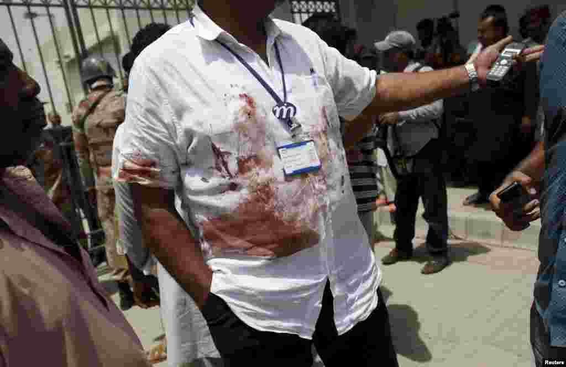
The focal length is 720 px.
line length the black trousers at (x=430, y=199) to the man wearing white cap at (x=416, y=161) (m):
0.28
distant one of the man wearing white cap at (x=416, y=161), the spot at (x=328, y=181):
man wearing white cap at (x=416, y=161)
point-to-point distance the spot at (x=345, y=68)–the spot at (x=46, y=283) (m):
1.39
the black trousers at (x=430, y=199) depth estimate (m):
4.93
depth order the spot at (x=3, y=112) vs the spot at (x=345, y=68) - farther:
spot at (x=345, y=68)
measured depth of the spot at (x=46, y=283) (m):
2.15
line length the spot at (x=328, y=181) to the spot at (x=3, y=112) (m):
1.13
